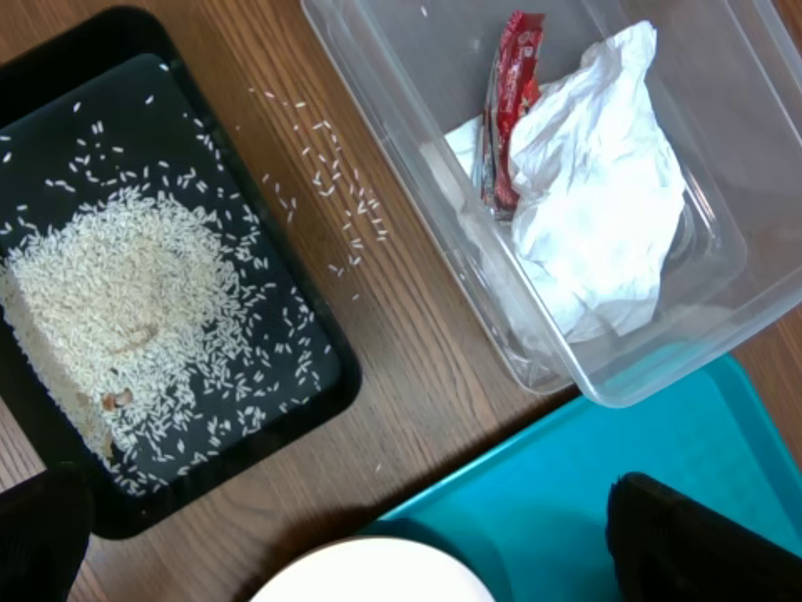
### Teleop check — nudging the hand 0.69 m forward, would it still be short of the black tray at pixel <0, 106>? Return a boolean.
False

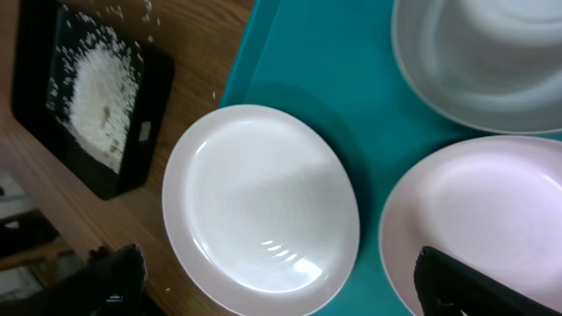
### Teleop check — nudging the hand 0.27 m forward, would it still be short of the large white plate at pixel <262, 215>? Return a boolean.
False

